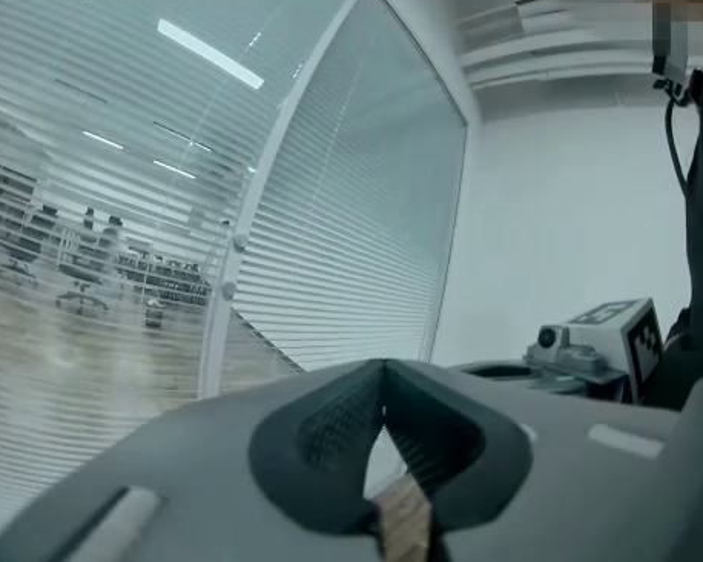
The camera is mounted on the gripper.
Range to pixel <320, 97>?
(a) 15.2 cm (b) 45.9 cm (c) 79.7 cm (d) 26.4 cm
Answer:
b
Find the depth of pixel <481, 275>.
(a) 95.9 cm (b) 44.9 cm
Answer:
a
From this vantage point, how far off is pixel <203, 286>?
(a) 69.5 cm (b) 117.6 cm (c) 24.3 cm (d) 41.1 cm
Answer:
d
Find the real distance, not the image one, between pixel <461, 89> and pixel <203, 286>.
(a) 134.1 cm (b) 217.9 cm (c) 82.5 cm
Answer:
a
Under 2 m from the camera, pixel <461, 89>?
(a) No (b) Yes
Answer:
b
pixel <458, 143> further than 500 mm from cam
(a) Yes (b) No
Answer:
a
